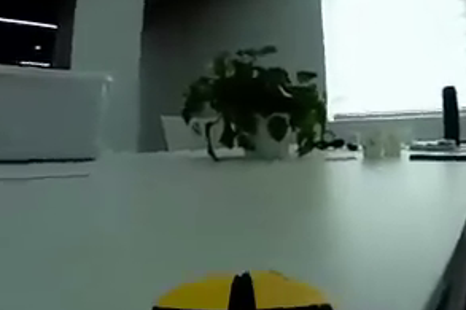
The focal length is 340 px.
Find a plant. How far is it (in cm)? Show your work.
Location: (240, 93)
Edge pixels: (183, 104), (323, 99)
Apparent span = sqrt((323 - 183)^2 + (104 - 99)^2) = 140 px
True span ≈ 39.4 cm
Depth = focal length * true span / apparent span = 340 * 39.4 / 140 = 95.7 cm
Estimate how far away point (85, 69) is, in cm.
273.4
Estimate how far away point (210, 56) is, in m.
3.418
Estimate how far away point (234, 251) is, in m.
0.209
